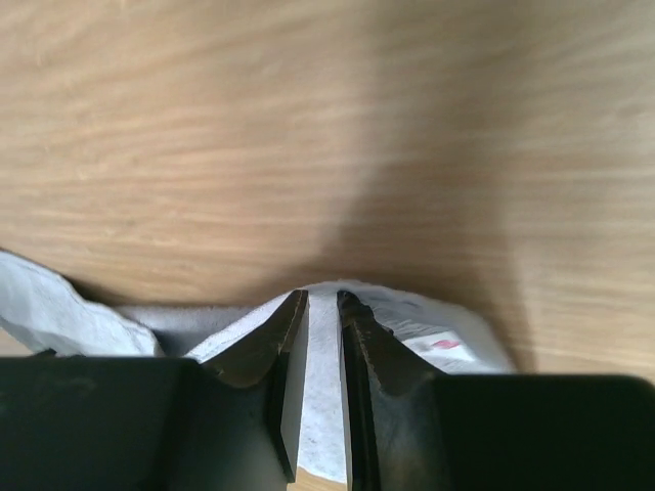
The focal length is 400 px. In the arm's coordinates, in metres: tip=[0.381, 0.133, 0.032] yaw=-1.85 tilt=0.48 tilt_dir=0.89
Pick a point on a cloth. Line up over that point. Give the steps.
Cloth: at (44, 312)
Where the gripper would land: (341, 263)
Error right in the image: about -0.259 m
Error up in the image: about -0.146 m
Image right, in the arm's axes = (cos(yaw), sin(yaw)) = (cos(-1.85), sin(-1.85)) = (-0.276, -0.961)
Image up, in the arm's axes = (-sin(yaw), cos(yaw)) = (0.961, -0.276)
Move = error right * image right + error up * image up = -0.259 * (-0.276, -0.961) + (-0.146) * (0.961, -0.276) = (-0.069, 0.289) m
New position = tip + move = (0.381, 0.133) + (-0.069, 0.289) = (0.312, 0.422) m
Distance to move = sqrt((-0.069)^2 + 0.289^2) = 0.297 m
Lined up before the move (within 0.02 m)? 0.297 >= 0.02, so no
